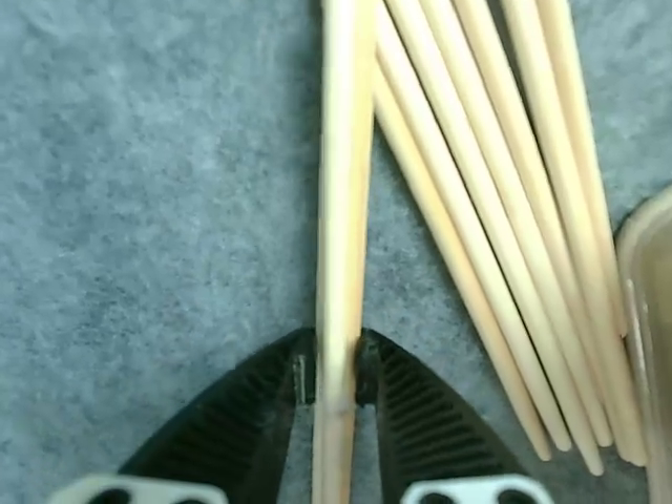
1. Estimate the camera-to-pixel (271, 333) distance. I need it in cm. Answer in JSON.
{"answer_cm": 12.6}
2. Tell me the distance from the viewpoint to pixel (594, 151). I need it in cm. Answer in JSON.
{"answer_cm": 10.5}
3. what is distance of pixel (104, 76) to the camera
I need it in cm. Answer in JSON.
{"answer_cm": 10.3}
